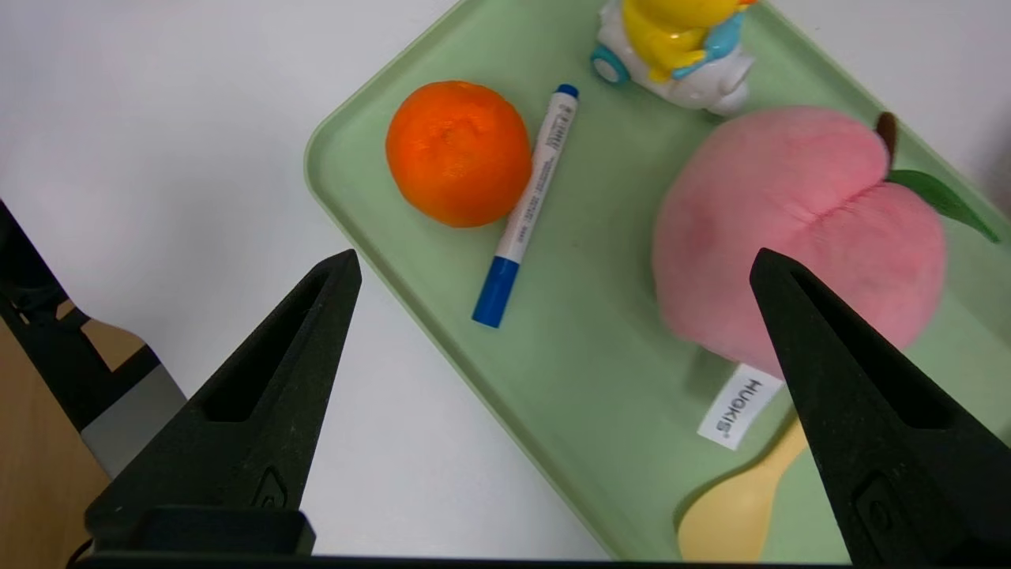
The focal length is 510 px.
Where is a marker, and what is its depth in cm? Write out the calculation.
Pixel: (528, 208)
Opposite edges: (484, 325), (571, 86)
Span in the image = sqrt((571 - 484)**2 + (325 - 86)**2) = 254 px
Real span ~ 14.5 cm
Distance from the camera = focal length * real span / span in the image = 510 * 14.5 / 254 = 29.1 cm
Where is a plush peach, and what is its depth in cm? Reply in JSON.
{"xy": [797, 237], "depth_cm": 20.3}
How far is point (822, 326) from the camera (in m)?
0.089
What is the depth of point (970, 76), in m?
0.283
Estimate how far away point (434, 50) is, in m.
0.318
